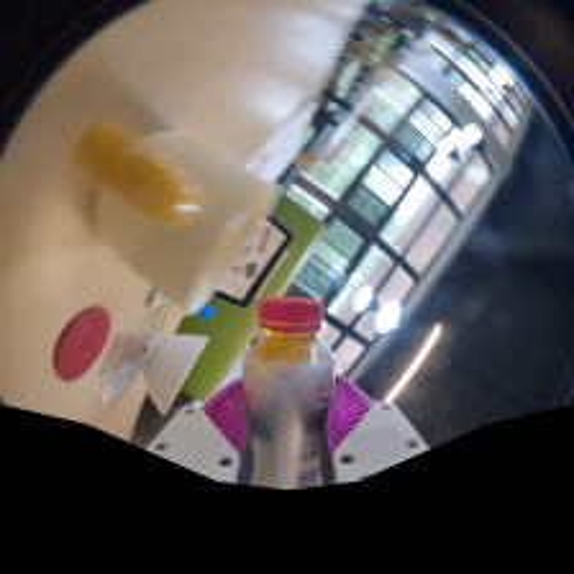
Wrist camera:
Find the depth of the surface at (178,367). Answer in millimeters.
339mm
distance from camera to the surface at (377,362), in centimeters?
315.3cm
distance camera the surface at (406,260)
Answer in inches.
121.6in
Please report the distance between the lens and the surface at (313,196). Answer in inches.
113.0in
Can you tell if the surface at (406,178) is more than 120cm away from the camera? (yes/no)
Yes
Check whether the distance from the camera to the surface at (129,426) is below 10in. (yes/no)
No
